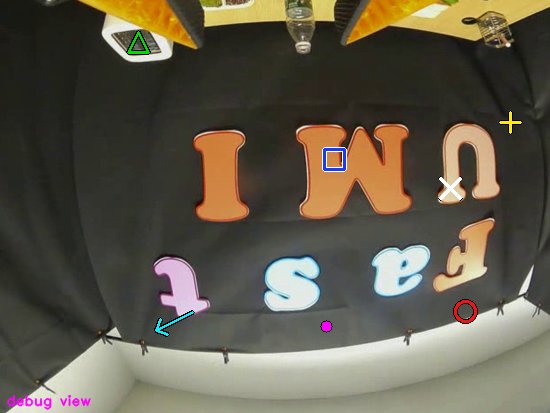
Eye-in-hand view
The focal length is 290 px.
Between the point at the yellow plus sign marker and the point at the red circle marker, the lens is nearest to the point at the yellow plus sign marker.
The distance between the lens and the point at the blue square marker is 79 centimetres.
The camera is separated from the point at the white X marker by 80 centimetres.
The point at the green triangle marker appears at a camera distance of 41 centimetres.
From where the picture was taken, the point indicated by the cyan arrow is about 98 centimetres away.
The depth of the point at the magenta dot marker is 96 centimetres.
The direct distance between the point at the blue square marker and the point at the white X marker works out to 42 centimetres.
